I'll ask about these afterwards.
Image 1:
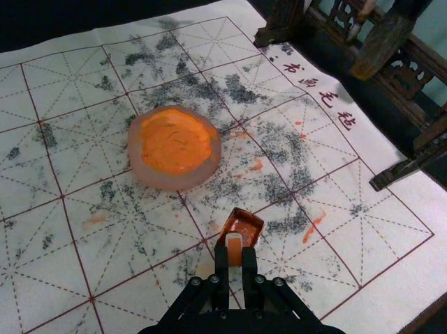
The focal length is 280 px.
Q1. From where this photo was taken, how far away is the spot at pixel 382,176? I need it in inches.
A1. 10.8 inches

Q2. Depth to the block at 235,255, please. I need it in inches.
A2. 6.2 inches

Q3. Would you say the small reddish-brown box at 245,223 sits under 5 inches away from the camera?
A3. No

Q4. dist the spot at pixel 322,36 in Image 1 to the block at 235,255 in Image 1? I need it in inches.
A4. 15.4 inches

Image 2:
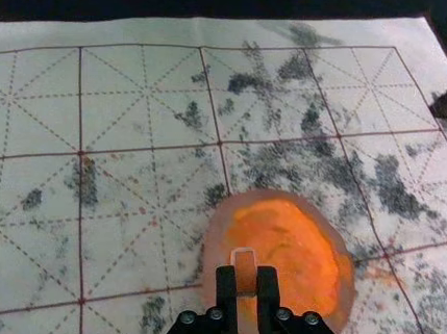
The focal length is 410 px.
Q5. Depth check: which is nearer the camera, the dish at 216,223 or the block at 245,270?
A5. The block

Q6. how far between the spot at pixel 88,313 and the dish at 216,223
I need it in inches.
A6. 3.5 inches

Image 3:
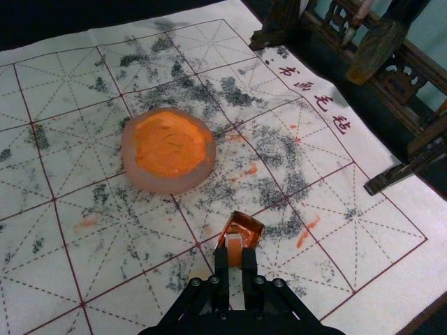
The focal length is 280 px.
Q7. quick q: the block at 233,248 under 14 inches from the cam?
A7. Yes

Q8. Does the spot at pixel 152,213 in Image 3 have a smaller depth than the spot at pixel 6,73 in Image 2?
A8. Yes

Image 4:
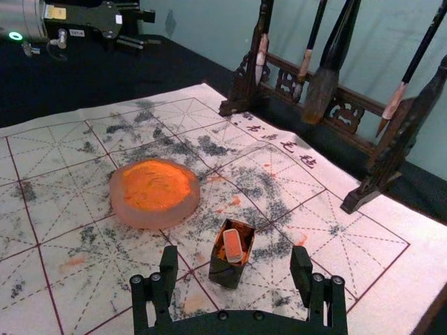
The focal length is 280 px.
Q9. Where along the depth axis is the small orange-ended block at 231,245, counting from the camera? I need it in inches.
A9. 7.1 inches

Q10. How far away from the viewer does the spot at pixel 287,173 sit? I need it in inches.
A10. 13.6 inches

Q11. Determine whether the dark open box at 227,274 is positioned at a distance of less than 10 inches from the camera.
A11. Yes

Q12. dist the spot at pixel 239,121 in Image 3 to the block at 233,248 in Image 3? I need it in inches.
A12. 7.6 inches

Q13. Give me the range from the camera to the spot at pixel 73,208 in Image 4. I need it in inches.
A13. 10.9 inches

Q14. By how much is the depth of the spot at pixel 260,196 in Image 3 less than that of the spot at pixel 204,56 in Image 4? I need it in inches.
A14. 17.4 inches

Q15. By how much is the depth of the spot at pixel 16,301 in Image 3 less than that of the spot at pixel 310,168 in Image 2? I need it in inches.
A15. 4.0 inches

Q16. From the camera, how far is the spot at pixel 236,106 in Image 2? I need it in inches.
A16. 12.8 inches

